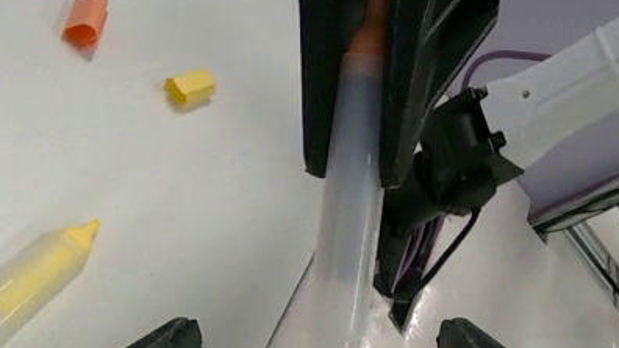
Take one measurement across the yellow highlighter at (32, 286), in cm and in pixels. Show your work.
Actual size: about 2.9 cm
Endpoints: (10, 260), (46, 302)
Size in the image = sqrt((46 - 10)^2 + (302 - 260)^2) = 55 px
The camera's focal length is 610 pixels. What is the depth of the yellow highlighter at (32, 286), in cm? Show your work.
Distance from the camera = focal length * actual size / size in the image = 610 * 2.9 / 55 = 32.2 cm
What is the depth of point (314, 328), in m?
0.159
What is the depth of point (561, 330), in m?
0.824
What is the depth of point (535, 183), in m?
0.884
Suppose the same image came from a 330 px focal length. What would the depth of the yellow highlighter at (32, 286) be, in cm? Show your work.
Distance from the camera = focal length * actual size / size in the image = 330 * 2.9 / 55 = 17.4 cm
